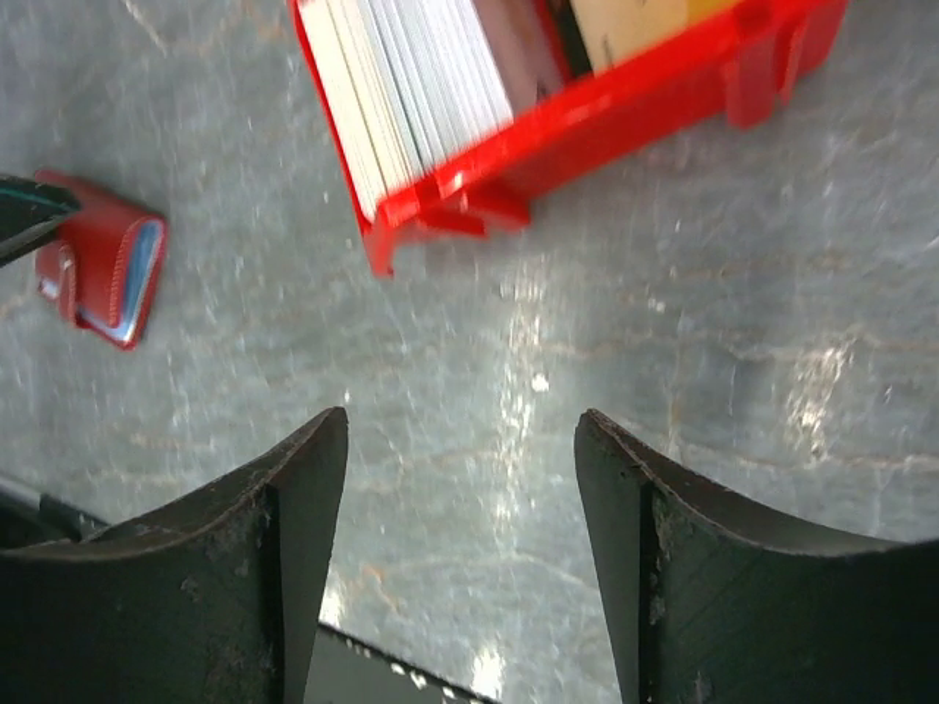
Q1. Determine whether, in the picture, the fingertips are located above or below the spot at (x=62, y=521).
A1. above

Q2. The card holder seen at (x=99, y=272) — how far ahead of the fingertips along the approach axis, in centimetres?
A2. 16.1 centimeters

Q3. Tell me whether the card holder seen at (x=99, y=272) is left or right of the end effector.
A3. left

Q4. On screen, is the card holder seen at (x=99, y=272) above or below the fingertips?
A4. above

